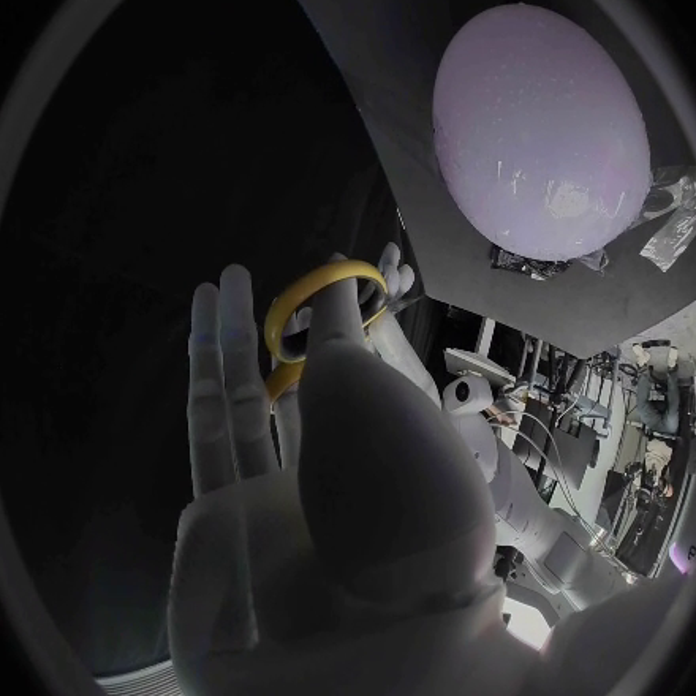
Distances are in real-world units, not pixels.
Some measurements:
straight-line distance pixel x=514, y=198 to pixel x=222, y=223 - 53.1 cm
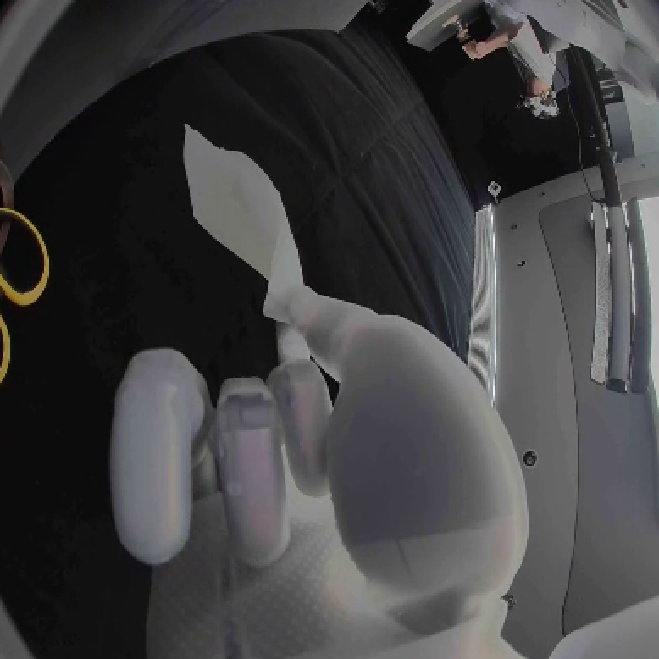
straight-line distance pixel x=510, y=197 to pixel x=155, y=226 - 321.8 cm
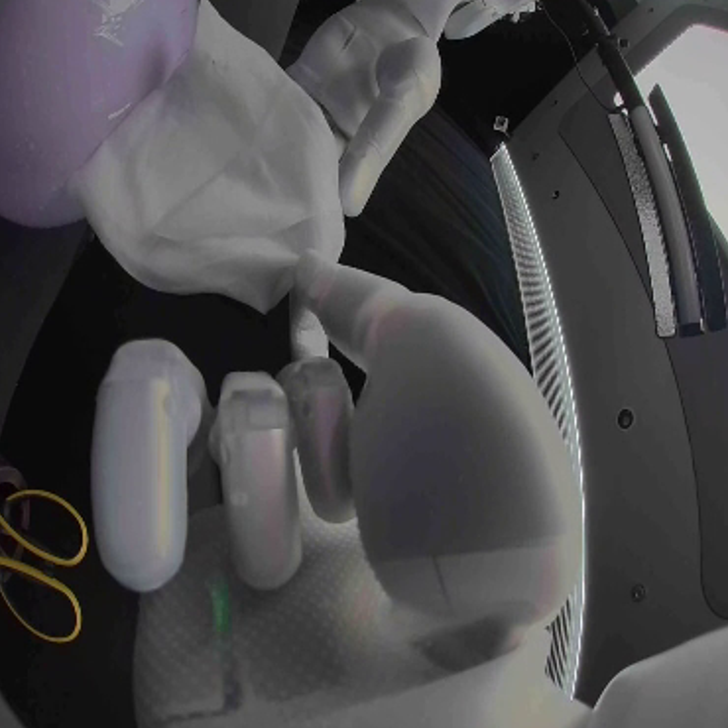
straight-line distance pixel x=559, y=115 to pixel x=427, y=244 - 192.3 cm
